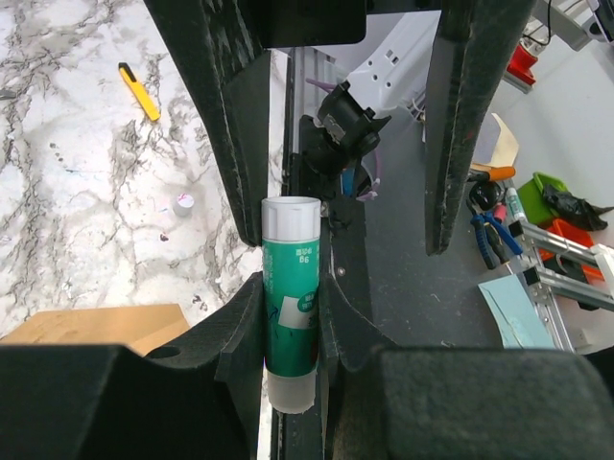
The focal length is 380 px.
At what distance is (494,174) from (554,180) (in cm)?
174.3

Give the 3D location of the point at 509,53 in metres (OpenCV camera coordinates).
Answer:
(0.046, -0.042, 0.086)

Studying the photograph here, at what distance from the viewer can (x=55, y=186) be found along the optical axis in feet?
1.275

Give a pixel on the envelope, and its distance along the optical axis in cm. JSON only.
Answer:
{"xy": [96, 326], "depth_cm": 33.2}

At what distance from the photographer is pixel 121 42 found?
52.9 cm

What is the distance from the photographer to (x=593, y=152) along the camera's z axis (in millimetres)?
2107

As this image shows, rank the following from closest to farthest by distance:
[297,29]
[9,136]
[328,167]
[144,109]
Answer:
[297,29]
[9,136]
[144,109]
[328,167]

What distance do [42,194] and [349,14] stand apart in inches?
15.05

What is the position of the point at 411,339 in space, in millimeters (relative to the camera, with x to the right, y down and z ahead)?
(139, 145, 519)

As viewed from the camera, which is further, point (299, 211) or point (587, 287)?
point (587, 287)

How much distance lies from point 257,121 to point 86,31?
0.542 metres

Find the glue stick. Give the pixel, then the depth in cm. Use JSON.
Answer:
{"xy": [291, 307], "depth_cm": 12.2}

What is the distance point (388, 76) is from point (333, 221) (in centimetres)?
21.1

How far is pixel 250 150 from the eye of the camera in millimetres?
114

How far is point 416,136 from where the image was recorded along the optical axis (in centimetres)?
79.4

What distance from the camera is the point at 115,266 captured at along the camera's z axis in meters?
0.380

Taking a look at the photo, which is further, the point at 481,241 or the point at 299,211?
the point at 481,241

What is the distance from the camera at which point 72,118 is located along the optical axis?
0.436m

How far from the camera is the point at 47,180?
0.388m
